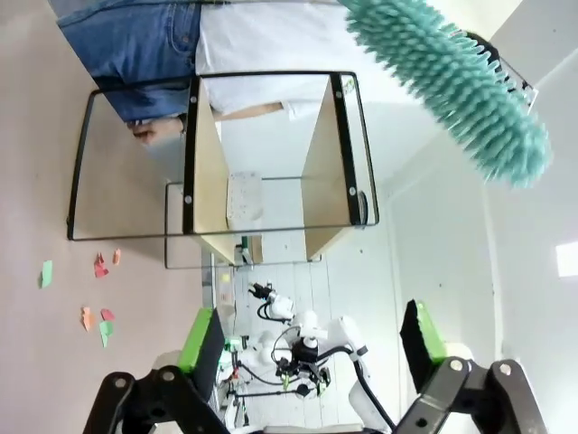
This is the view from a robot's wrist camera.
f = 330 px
Which object has the greater depth, the spot at <275, 136> or the spot at <369, 314>?
the spot at <369, 314>

Which object has the greater depth, the spot at <483, 243> or the spot at <444, 204>?
the spot at <444, 204>

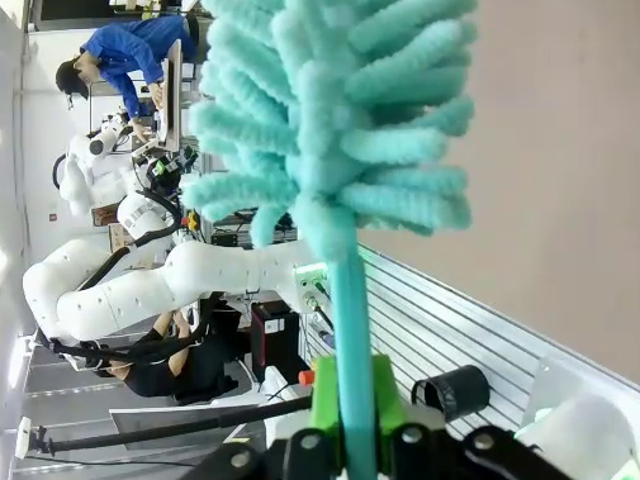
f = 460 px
Which object has the greater depth, the spot at <483, 421> or the teal fluffy duster at <333, 110>?
the spot at <483, 421>

Which object has the greater depth, the spot at <108, 132> or the spot at <91, 454>?
the spot at <108, 132>

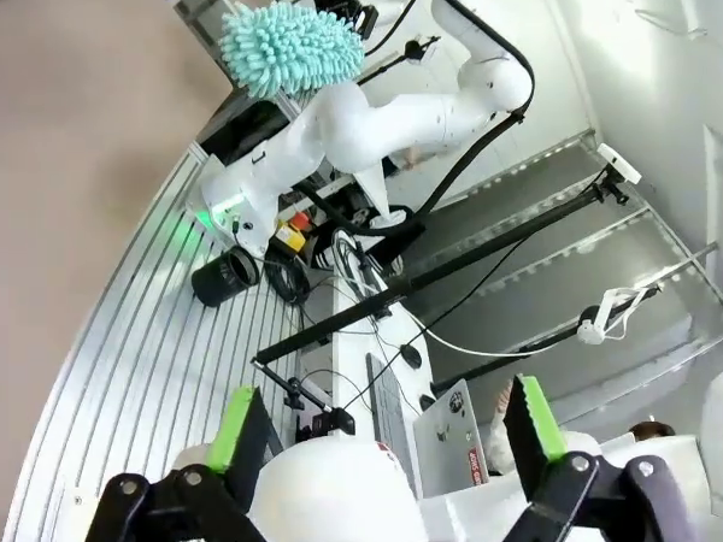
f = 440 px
Which object has the greater depth, the spot at <41, 477> or the spot at <510, 147>?
the spot at <510, 147>

Which object has the greater depth, the duster at <292, 49> or the spot at <572, 42>?
the spot at <572, 42>

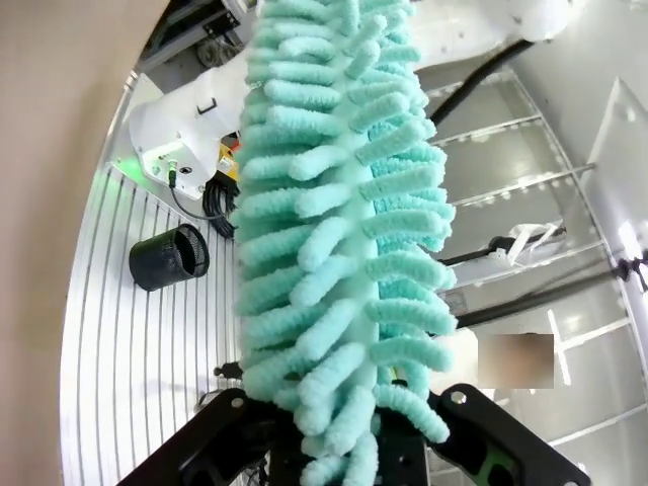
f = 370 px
Which object has the greater depth, the spot at <8, 260> or the spot at <621, 336>?
the spot at <621, 336>

Which object has the greater depth, the spot at <454, 148> or the spot at <132, 407>?
the spot at <454, 148>

